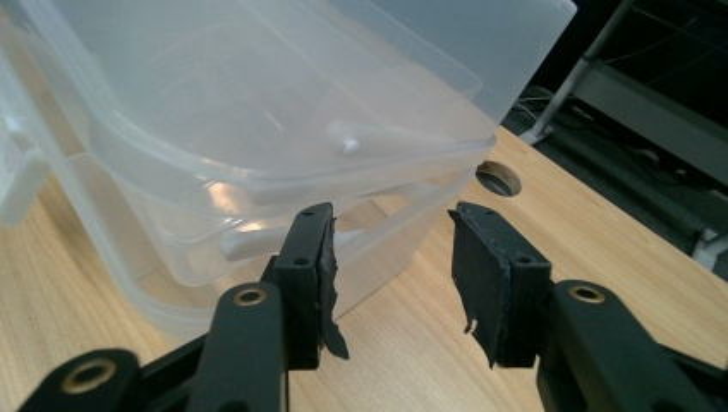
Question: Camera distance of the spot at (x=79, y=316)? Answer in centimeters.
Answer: 20.6

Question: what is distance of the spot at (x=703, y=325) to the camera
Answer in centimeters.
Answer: 30.3

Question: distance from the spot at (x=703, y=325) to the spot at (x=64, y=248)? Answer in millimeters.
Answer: 473

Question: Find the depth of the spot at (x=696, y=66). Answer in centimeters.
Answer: 138.1

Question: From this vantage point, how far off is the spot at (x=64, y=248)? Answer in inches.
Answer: 9.0

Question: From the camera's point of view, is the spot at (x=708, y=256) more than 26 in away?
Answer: yes

